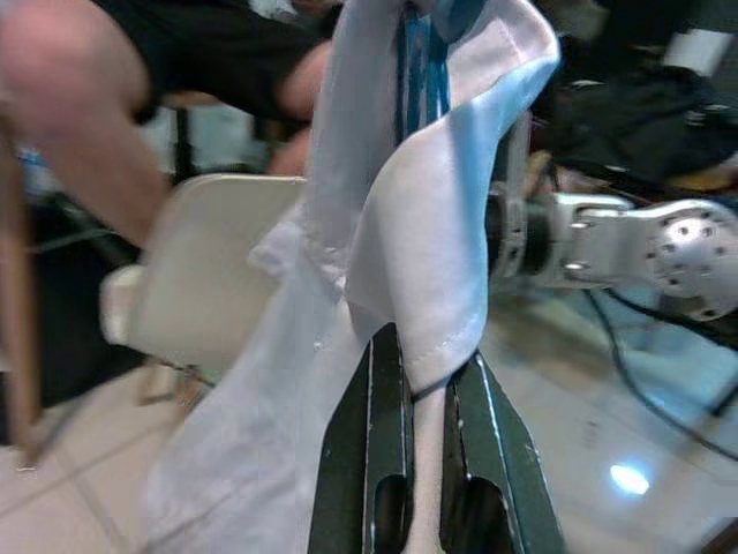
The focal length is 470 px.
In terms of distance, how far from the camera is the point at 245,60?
864 mm

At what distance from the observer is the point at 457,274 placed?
0.078 meters

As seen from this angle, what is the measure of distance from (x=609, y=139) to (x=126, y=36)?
876 millimetres

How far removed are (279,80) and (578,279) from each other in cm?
75.5

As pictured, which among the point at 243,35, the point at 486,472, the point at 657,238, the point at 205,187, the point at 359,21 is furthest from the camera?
the point at 243,35

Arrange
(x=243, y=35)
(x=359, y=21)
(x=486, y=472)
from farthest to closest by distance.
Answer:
1. (x=243, y=35)
2. (x=359, y=21)
3. (x=486, y=472)

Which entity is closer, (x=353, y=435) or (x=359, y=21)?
(x=353, y=435)

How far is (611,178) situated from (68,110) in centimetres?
91.7

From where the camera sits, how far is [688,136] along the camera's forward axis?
0.916 meters

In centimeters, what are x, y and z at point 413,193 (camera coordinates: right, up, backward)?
(0.7, 1.4, -7.8)

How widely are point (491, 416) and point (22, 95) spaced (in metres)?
0.635

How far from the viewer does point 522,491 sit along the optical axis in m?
0.064

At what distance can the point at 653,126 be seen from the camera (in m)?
0.930

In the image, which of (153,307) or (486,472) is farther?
(153,307)

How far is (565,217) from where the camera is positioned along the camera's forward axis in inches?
10.93

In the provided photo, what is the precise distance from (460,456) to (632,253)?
10.35 inches

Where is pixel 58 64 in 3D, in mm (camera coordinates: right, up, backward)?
(-345, 232, -510)

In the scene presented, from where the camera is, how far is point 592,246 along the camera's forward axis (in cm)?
28.4

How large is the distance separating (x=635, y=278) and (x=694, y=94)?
900mm

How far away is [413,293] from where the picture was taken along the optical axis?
0.080 metres

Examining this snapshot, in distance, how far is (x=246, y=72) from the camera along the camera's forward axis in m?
0.869

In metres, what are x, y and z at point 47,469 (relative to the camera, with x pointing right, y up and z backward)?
(-0.658, -0.390, -0.942)

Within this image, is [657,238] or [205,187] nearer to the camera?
[657,238]
